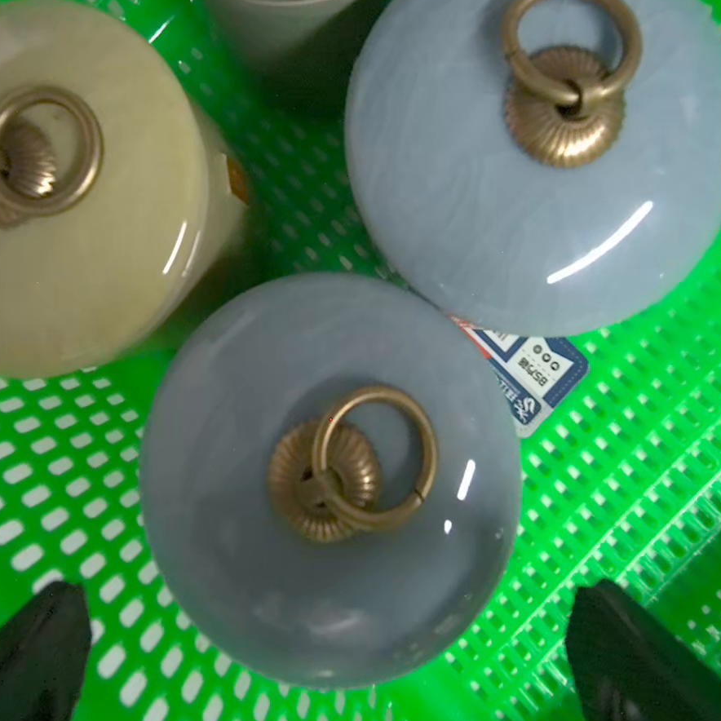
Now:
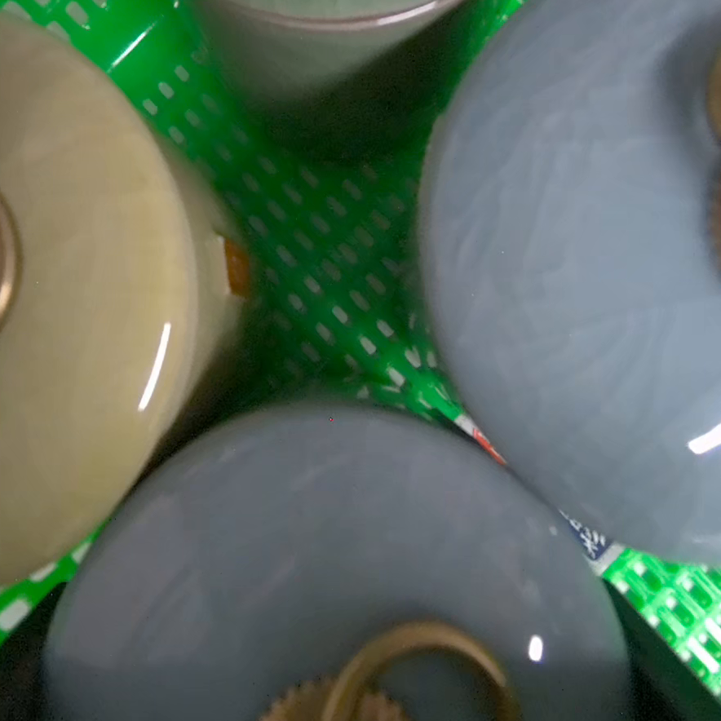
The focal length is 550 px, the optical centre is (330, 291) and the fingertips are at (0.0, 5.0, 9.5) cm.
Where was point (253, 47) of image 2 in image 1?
[242, 23]
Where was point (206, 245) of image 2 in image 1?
[214, 155]
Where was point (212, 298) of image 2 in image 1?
[219, 194]
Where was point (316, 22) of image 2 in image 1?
[280, 0]
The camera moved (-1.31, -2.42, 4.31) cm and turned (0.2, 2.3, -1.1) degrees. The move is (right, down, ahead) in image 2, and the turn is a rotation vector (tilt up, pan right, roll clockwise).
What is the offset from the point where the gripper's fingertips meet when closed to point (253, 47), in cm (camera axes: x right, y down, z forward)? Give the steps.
In image 1: (242, 23)
Lens distortion: small
With the camera's turn undone = (242, 23) rotated by (-0.2, -2.3, 1.1) degrees = (225, 22)
Parallax in x = 225 − 253 = -28 px
Pixels from centre = 225 − 330 = -105 px
Depth = (focal length × move right − pixels from centre × move ahead) / parallax = (550 × (-1.31) − (-105) × 4.31) / (-28) = (-720.5 − (-452.55)) / (-28) = -267.95 / (-28) = 9.6 cm
Right of the camera ≈ -1.3 cm
Down from the camera ≈ -4.0 cm
From the fingertips = (right, down, depth) − fingertips = (-1.3, -4.0, 9.6) − (0.0, 5.0, 9.5) = (-1.3, -9.0, 0.1) cm
Between the fingers? no
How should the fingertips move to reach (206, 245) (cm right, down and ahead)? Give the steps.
In image 1: (214, 155)
Lens distortion: small, but non-square pixels can throw off triangulation
Depth by eye ≈ 8.5 cm
Right of the camera = (x − centre x) × depth / focal length = (206 − 330) × 8.5 / 550 = -1.9 cm
Down from the camera = (y − centre y) × depth / focal length = (245 − 291) × 8.5 / 550 = -0.7 cm
From the fingertips = (right, down, depth) − fingertips = (-1.9, -0.7, 8.5) − (0.0, 5.0, 9.5) = (-1.9, -5.7, -1.0) cm
Between the fingers? no
